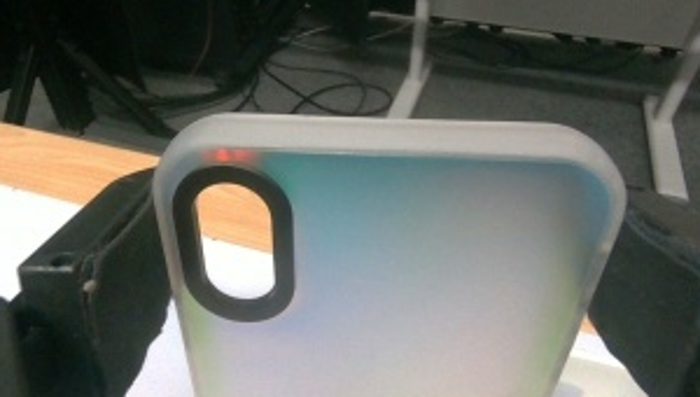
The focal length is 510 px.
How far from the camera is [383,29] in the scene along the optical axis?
199.3 cm

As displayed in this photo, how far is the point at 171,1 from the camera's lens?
143.4 centimetres

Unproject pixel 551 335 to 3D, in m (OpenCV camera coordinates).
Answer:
(0.032, 0.021, 0.083)

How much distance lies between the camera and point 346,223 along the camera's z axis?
7.2 centimetres

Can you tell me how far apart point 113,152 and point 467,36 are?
5.850 feet

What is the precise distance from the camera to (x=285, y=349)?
8.4 centimetres

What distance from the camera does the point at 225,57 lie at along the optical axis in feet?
5.307

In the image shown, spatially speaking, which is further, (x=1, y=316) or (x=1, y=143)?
(x=1, y=143)

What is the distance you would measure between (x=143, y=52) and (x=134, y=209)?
5.749 feet

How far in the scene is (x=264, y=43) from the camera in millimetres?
1779

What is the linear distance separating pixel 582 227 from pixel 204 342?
61 mm

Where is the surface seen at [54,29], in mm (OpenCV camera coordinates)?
(-823, -471, 1336)

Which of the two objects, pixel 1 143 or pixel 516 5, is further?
pixel 516 5

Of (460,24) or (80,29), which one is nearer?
(80,29)

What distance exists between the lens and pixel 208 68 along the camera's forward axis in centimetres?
166.6

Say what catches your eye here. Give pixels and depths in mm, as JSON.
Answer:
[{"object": "translucent white plastic phone case", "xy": [397, 300], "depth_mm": 79}]

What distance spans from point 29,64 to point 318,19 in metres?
1.143

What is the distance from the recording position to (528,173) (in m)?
0.068
